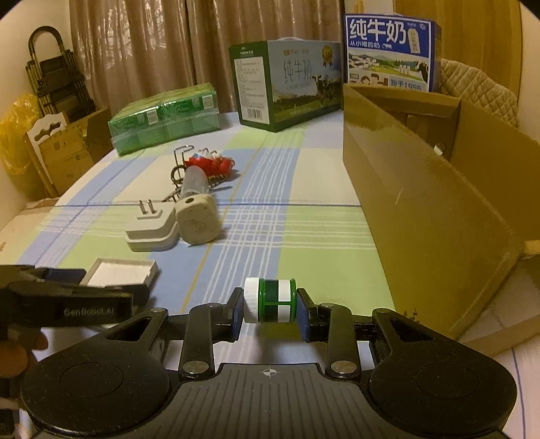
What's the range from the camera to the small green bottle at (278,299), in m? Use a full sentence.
Seen from the camera, the small green bottle at (278,299) lies at a depth of 0.133 m.

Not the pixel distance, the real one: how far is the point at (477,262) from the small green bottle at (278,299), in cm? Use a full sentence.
The small green bottle at (278,299) lies at a distance from the point at (477,262) of about 10.2 cm.

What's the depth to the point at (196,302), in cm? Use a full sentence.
From where the picture was taken, the point at (196,302) is about 21.2 cm away.

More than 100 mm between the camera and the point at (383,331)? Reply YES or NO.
NO.

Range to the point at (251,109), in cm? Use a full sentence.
The camera is separated from the point at (251,109) by 51.8 cm.

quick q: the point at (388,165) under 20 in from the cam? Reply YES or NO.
YES.

